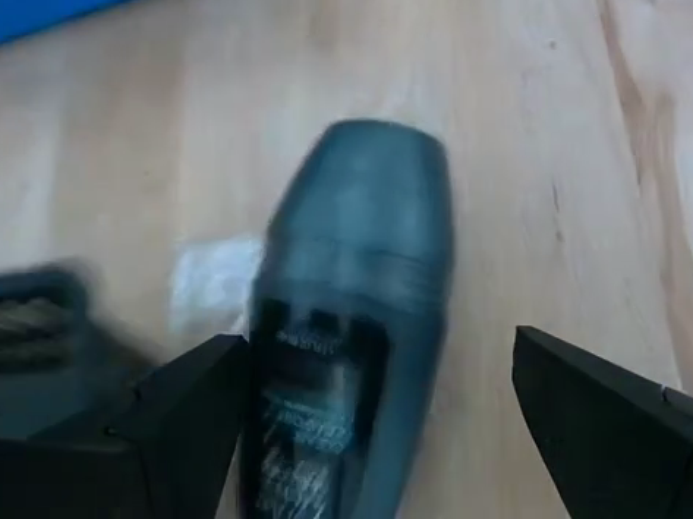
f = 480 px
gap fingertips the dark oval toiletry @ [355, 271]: 0.021m
